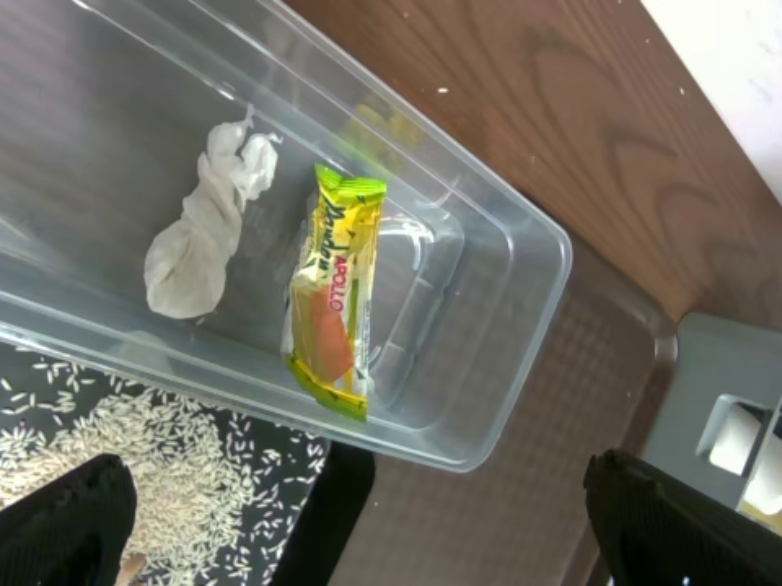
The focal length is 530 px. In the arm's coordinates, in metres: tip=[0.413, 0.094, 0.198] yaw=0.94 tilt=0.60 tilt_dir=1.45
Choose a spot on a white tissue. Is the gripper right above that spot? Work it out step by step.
White tissue: at (194, 246)
Where the gripper would land: (159, 309)
Offset right in the image ≈ 0.017 m
Offset up in the image ≈ 0.029 m
Image right, in the arm's axes = (cos(yaw), sin(yaw)) = (cos(0.94), sin(0.94)) = (0.590, 0.808)
Image up, in the arm's axes = (-sin(yaw), cos(yaw)) = (-0.808, 0.590)
Move = offset right × image right + offset up × image up = 0.017 × (0.590, 0.808) + 0.029 × (-0.808, 0.590) = (-0.013, 0.031) m
Goal = tip + move = (0.413, 0.094) + (-0.013, 0.031) = (0.400, 0.125) m
Length of the move = √((-0.013)² + 0.031²) = 0.034 m
Lined up (within 0.02 m)? 0.034 ≥ 0.02, so no
